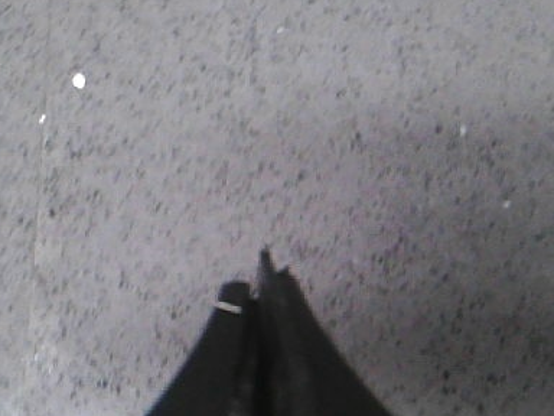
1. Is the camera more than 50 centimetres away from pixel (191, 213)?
No
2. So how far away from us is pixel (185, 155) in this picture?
27.5 centimetres
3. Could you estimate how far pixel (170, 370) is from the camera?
26.1 centimetres
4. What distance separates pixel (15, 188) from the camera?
27.5 centimetres
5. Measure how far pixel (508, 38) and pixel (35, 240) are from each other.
20.0 centimetres
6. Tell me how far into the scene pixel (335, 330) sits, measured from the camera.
26.2 centimetres
